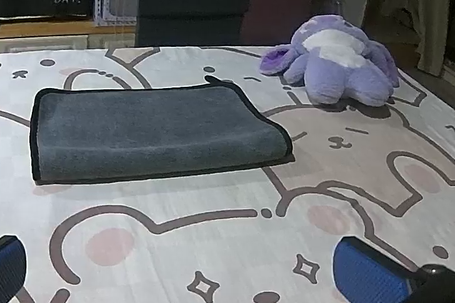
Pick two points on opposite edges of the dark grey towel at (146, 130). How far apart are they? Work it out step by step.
Physical size ≈ 30.1 cm
Opposite edges: (29, 139), (274, 121)
Size in the image = √((274 - 29)² + (139 - 121)²) = 246 px
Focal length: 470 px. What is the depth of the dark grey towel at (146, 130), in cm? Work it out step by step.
Distance from the camera = focal length × physical size / size in the image = 470 × 30.1 / 246 = 57.5 cm
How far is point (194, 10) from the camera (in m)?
1.444
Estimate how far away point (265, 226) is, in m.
0.460
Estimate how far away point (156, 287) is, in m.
0.380
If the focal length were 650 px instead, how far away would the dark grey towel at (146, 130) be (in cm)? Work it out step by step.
Distance from the camera = focal length × physical size / size in the image = 650 × 30.1 / 246 = 79.5 cm
